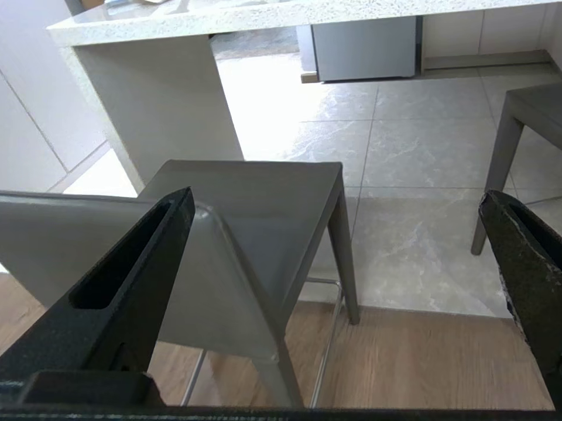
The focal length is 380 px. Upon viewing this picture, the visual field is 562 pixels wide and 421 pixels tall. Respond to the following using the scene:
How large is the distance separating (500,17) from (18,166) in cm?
256.9

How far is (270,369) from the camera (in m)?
0.512

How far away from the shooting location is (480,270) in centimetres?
113.1

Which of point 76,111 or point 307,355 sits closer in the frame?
point 307,355

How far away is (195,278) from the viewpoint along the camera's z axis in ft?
1.296

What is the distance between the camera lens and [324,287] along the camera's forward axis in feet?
3.959

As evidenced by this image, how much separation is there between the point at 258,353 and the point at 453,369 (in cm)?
68.6

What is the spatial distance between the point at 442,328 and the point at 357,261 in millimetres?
349

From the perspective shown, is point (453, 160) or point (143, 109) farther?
point (453, 160)

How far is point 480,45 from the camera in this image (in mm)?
2125

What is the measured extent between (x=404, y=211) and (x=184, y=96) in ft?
2.851

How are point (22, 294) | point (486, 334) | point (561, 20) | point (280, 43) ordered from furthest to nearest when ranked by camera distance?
point (280, 43) > point (561, 20) > point (22, 294) > point (486, 334)

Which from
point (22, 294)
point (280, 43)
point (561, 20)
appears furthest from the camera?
point (280, 43)

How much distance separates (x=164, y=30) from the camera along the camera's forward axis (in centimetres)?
72.6

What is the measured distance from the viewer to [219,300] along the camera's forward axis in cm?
41.1

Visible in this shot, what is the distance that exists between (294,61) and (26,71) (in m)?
1.722

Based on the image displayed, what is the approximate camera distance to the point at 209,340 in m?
0.490

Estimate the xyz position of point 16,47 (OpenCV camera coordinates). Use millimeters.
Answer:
(-1182, -730, 1776)

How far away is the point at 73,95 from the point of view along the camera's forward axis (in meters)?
2.041

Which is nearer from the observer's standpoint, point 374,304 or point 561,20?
point 374,304

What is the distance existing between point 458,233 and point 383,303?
392 mm

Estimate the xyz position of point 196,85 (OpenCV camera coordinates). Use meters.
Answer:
(-0.275, -0.412, 1.263)

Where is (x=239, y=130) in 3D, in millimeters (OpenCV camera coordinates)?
(-230, -452, 2165)
